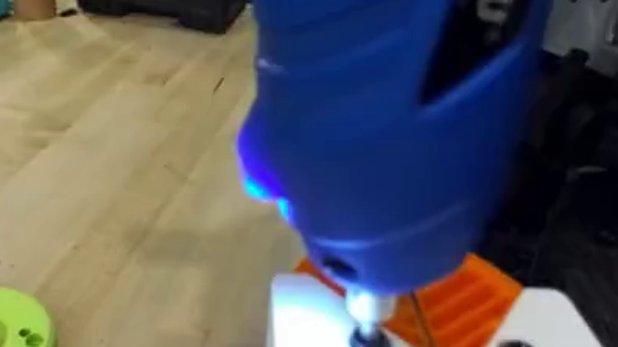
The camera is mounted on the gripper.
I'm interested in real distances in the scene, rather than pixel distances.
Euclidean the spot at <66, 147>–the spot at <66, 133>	28 mm
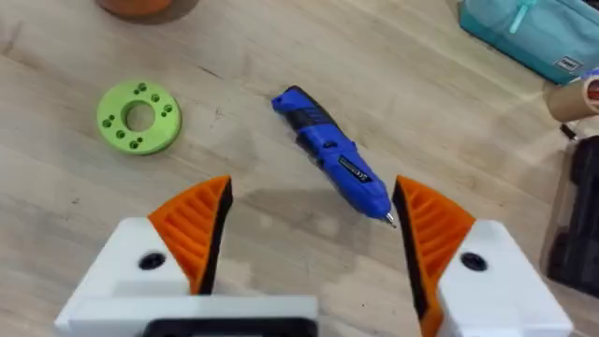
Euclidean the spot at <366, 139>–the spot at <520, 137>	252 mm
